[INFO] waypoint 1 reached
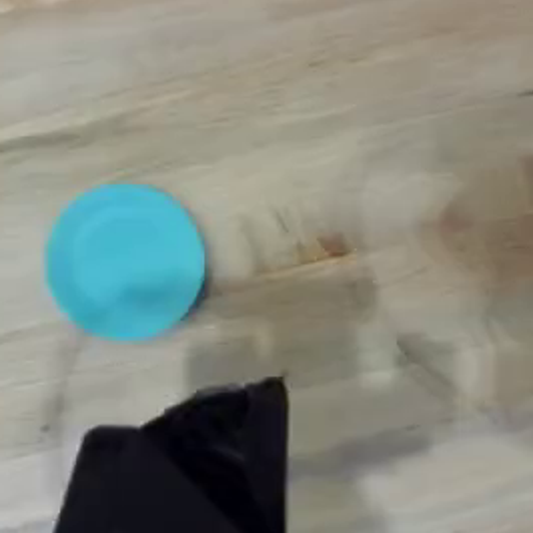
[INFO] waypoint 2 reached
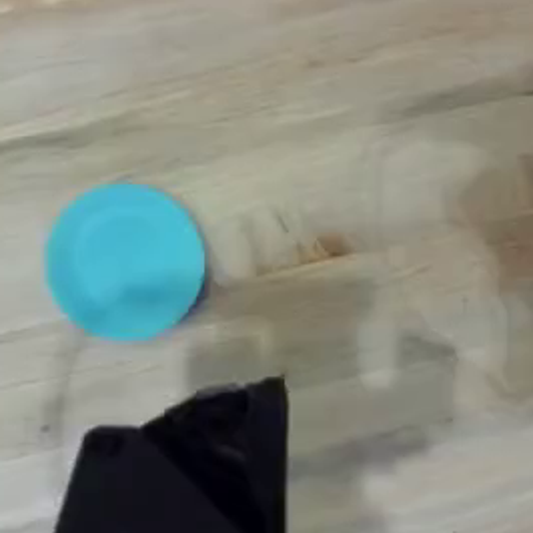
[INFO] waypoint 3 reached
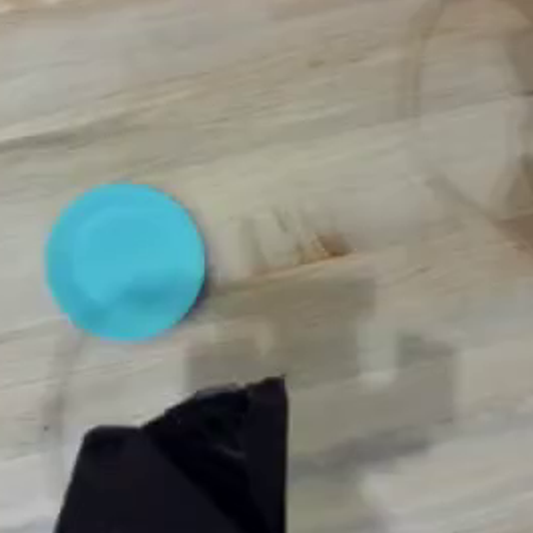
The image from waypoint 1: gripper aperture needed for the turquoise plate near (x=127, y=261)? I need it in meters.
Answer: 0.117
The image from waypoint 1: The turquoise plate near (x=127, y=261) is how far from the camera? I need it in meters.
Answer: 0.538
